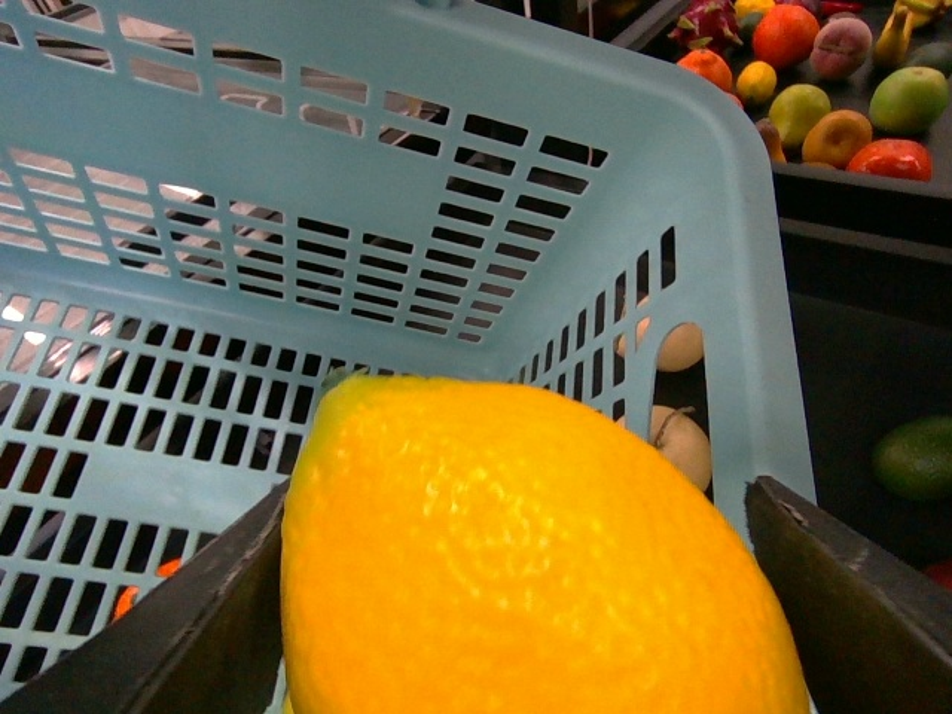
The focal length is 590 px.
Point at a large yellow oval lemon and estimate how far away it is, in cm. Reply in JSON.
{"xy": [519, 536], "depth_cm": 6.8}
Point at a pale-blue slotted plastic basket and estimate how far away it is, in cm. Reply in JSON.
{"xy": [716, 162], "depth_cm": 19.3}
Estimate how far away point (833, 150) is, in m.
0.713
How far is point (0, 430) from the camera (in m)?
0.275
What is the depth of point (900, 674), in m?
0.070
